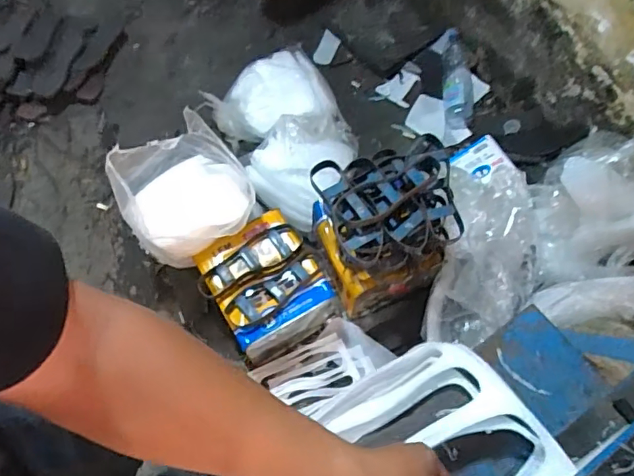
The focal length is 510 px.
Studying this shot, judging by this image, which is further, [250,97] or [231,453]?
[250,97]

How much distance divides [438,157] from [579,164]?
330mm

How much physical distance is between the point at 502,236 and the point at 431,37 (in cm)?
81.1

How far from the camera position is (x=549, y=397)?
539 mm

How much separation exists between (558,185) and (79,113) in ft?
4.592

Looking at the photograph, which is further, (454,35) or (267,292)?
(454,35)

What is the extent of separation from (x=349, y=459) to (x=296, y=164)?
1.068 meters

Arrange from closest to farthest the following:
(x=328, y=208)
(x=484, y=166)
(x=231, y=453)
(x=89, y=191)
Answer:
(x=231, y=453), (x=328, y=208), (x=484, y=166), (x=89, y=191)

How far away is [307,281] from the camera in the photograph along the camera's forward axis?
112.0cm

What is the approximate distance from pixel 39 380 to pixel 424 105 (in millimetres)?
1442

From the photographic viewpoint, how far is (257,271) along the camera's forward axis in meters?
1.137

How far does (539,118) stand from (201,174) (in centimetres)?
96.9

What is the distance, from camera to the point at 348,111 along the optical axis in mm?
1627

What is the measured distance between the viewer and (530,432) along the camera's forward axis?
480 millimetres

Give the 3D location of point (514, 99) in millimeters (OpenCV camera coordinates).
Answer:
(582, -409, 1506)

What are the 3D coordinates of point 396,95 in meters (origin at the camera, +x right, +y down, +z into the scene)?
(0.251, -0.448, 1.610)

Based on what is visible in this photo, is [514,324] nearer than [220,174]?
Yes

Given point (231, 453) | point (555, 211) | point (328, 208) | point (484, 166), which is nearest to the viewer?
point (231, 453)

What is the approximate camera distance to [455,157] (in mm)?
1383

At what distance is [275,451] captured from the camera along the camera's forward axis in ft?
1.172

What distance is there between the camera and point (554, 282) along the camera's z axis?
1152mm

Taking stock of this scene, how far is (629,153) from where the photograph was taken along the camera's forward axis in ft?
3.578

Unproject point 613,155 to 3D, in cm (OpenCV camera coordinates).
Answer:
(63.6, -17.6, 109.6)
